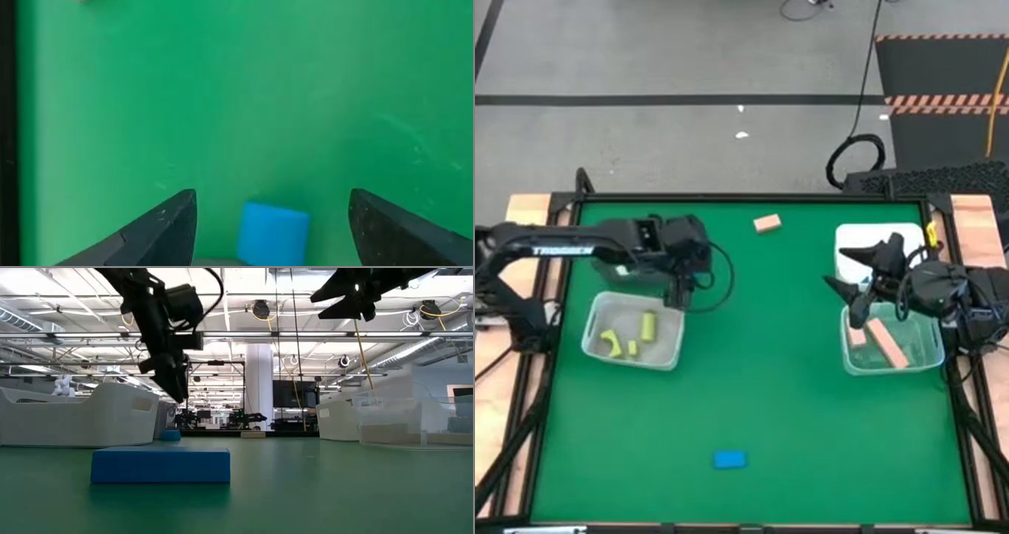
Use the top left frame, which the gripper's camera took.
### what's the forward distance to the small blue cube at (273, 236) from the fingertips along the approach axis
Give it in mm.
51 mm

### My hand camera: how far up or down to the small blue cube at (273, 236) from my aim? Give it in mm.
45 mm down

